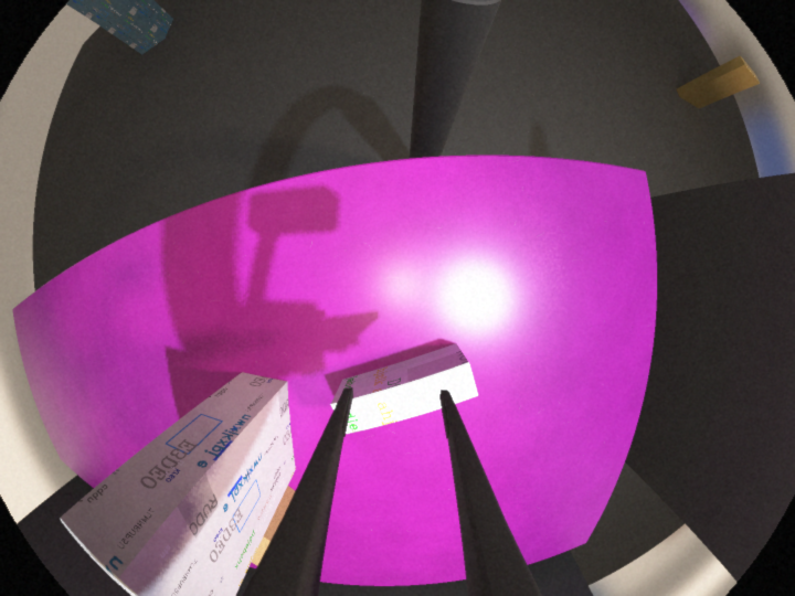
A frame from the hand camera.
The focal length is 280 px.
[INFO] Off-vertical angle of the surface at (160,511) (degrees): 0
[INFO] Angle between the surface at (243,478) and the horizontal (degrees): 90
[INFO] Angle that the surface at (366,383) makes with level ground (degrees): 90
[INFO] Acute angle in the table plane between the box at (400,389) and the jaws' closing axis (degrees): 20
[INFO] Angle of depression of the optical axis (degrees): 82
